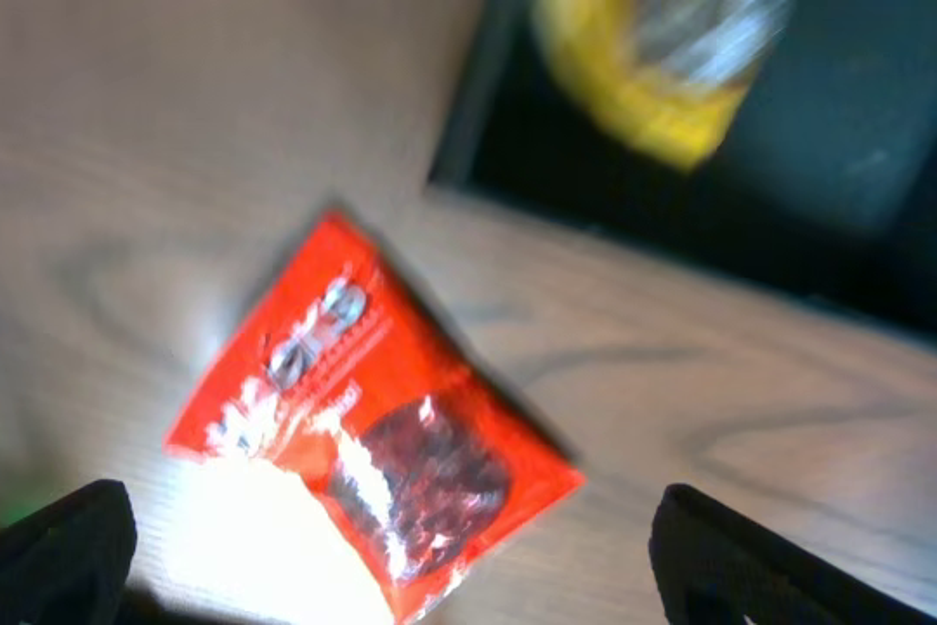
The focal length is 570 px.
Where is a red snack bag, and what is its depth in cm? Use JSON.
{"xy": [342, 393], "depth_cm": 23.0}
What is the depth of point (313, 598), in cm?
29.4
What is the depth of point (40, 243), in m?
0.249
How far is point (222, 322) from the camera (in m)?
0.257
